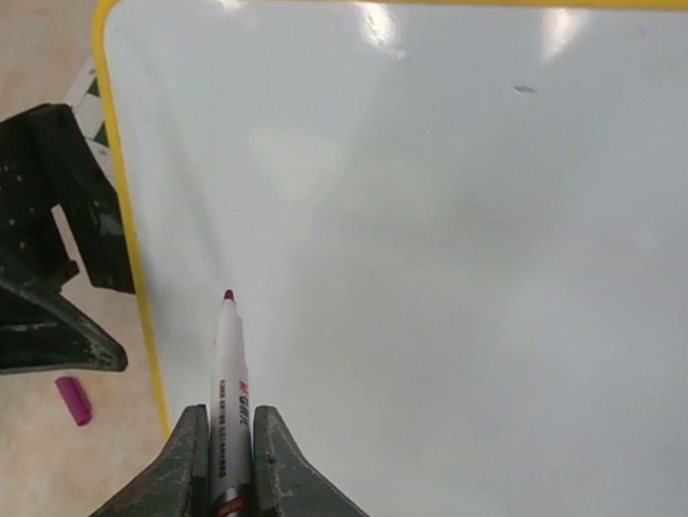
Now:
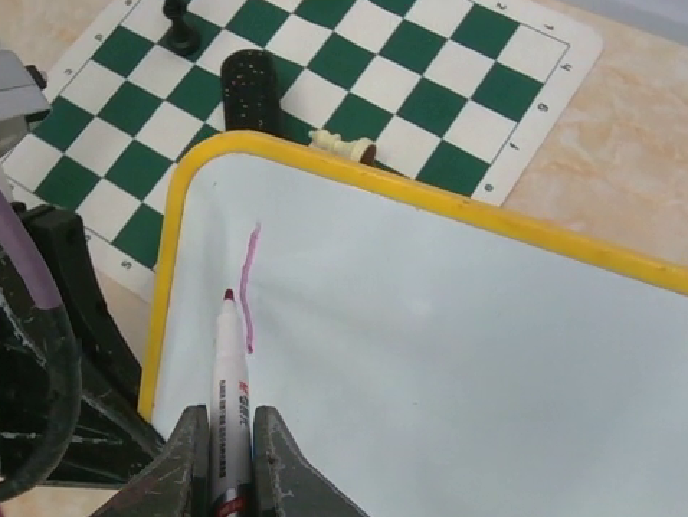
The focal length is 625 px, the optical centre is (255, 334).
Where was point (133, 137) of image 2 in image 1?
hidden
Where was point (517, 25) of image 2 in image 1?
out of view
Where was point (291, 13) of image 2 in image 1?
out of view
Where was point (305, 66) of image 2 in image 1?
out of view
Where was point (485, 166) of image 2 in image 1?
hidden
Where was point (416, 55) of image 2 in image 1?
out of view
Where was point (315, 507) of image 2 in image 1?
on the gripper
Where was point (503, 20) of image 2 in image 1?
out of view
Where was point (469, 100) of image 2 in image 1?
out of view
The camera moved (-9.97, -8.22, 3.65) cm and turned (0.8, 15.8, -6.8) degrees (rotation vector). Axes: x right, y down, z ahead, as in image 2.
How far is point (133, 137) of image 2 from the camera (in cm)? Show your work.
Same point in image 1: hidden, so can't triangulate
Depth by eye ≈ 44.7 cm
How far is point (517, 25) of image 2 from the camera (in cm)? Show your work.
Same point in image 1: out of view, so can't triangulate
Depth by eye ≈ 43.9 cm
